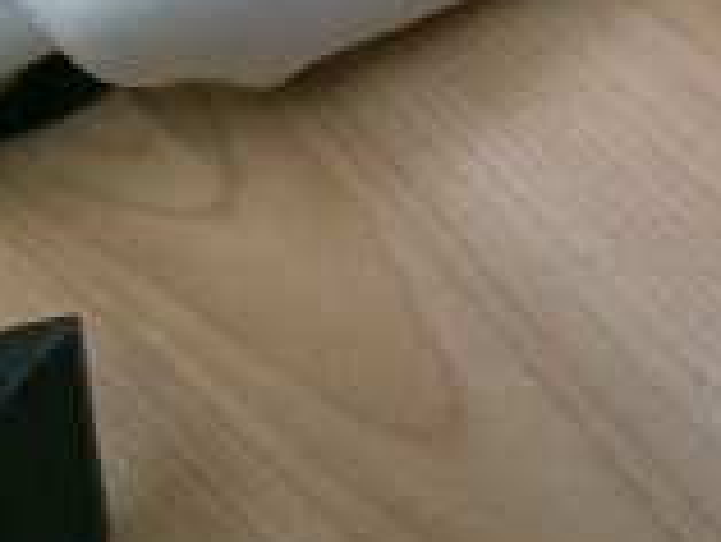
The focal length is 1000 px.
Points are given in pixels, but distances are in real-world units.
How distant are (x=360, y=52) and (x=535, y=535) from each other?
0.062 m

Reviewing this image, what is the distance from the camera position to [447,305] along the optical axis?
0.108 meters

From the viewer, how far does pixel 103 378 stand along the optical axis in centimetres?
10.8

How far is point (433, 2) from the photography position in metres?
0.114

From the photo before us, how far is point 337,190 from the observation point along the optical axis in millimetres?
116

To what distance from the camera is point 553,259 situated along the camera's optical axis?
0.356ft

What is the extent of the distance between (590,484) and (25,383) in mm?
53

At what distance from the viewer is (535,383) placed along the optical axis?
4.02 inches

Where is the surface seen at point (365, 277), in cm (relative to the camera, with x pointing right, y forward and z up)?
(0.1, 11.0, -0.1)

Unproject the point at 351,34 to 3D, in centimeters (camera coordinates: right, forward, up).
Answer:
(-0.1, 11.0, 2.6)

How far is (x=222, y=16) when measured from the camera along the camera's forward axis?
0.337ft

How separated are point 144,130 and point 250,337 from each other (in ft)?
0.101

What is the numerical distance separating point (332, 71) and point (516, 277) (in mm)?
36

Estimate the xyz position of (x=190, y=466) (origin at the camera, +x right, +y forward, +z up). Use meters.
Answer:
(-0.017, 0.103, -0.020)

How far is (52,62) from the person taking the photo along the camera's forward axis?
0.118 meters

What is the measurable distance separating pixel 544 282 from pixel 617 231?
0.011m

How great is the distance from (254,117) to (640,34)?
0.049m

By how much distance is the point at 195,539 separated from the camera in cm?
9.9
